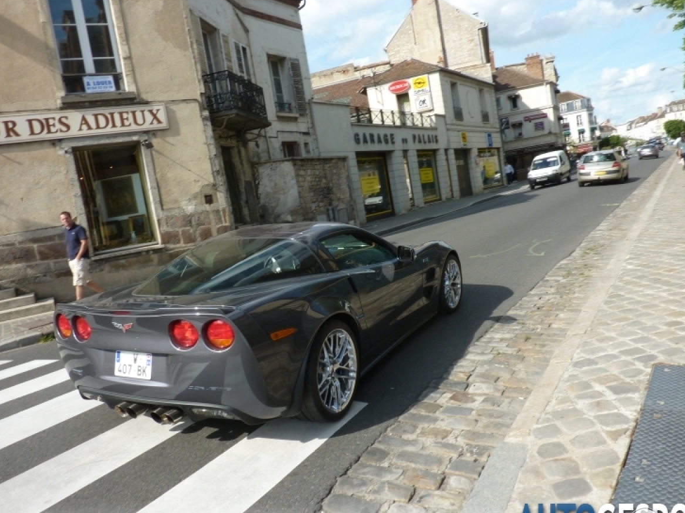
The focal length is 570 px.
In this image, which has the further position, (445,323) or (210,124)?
(210,124)

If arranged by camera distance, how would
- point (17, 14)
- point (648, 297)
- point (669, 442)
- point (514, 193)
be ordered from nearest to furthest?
point (669, 442)
point (648, 297)
point (17, 14)
point (514, 193)

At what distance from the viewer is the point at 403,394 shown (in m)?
4.10

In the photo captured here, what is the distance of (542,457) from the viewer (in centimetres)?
294

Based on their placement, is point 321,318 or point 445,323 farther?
point 445,323

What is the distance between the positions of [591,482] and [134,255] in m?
11.8

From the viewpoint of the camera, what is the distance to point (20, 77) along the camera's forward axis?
11.8m

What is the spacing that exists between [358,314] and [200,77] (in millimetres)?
11113

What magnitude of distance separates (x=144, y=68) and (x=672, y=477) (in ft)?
42.9

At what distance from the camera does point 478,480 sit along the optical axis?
9.29 feet

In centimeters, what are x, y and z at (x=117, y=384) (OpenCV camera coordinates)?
(-137, 78, 346)

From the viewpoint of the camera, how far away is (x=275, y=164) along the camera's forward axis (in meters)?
17.8

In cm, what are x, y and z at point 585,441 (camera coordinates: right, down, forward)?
(129, 98, 302)

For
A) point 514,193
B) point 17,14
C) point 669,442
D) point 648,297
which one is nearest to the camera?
point 669,442

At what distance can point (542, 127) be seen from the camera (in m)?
52.5

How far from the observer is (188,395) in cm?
323

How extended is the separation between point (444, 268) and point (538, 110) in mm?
51275

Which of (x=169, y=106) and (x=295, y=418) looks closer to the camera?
(x=295, y=418)

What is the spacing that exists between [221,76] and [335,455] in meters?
13.6

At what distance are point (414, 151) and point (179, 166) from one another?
18.1m

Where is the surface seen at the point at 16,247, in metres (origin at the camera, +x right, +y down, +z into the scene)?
(-6.64, -0.19, 11.54)

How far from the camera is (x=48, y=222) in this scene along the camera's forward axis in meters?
11.9

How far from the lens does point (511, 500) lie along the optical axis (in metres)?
2.63
